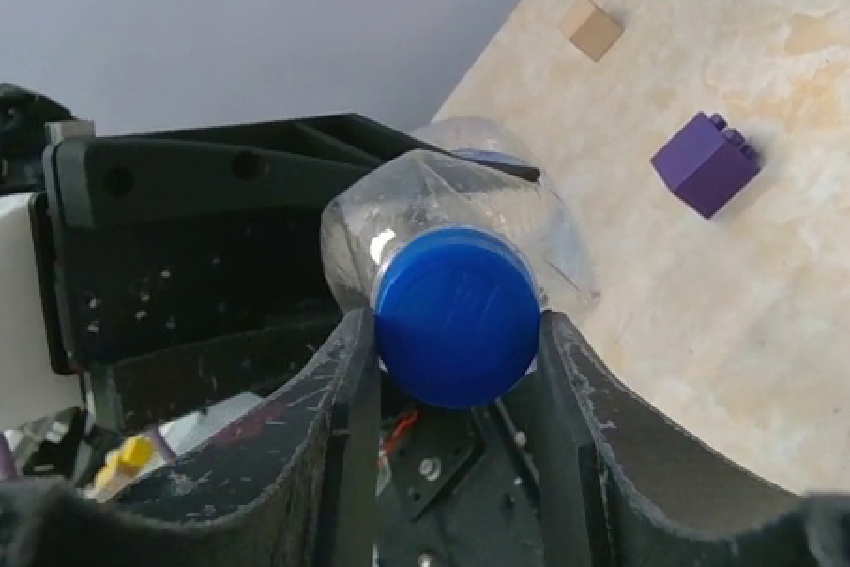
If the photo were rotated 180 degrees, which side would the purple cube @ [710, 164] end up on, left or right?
left
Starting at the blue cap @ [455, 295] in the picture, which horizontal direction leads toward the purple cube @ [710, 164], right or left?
right
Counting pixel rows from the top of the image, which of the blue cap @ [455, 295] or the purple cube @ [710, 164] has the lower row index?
the purple cube
